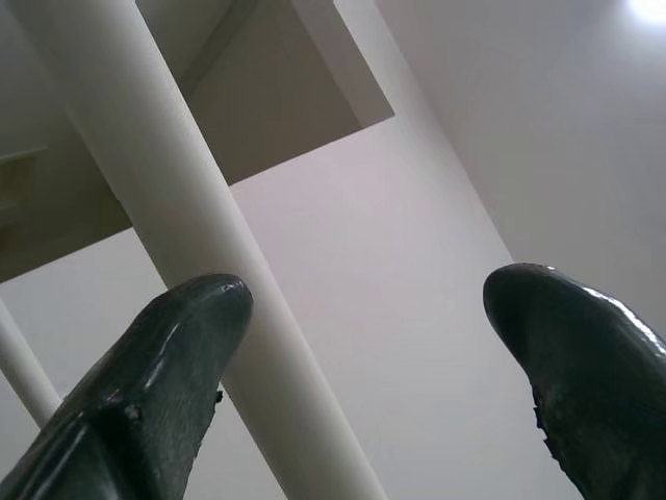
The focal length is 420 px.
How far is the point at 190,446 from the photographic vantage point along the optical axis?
0.071 meters

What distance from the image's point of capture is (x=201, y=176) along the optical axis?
0.334ft

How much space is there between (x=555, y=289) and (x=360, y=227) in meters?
0.747

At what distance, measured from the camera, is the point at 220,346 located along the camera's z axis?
0.084m

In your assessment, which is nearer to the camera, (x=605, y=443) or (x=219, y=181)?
(x=605, y=443)

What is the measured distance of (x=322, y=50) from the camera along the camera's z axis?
0.899 metres

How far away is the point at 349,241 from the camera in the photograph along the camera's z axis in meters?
0.810

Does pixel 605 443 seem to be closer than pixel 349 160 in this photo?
Yes

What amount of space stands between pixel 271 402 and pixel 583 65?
38.60 inches

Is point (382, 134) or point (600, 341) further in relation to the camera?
point (382, 134)

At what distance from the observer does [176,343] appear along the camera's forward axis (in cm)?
6.6

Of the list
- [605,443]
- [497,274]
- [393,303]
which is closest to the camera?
[605,443]

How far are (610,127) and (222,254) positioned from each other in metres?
0.971

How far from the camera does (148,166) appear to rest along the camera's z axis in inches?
3.82

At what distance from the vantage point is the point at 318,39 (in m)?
0.898

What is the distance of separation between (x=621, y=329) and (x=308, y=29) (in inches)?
38.18

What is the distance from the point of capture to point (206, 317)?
0.253ft

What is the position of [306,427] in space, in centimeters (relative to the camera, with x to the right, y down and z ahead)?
(-0.7, 4.8, 11.0)

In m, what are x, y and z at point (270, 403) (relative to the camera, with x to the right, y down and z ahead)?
(-0.016, 0.041, 0.108)

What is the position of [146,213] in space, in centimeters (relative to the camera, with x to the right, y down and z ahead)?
(-4.5, -0.7, 10.0)

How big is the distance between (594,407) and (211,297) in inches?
2.67

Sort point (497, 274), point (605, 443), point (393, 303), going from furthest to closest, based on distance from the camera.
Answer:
point (393, 303) > point (497, 274) > point (605, 443)
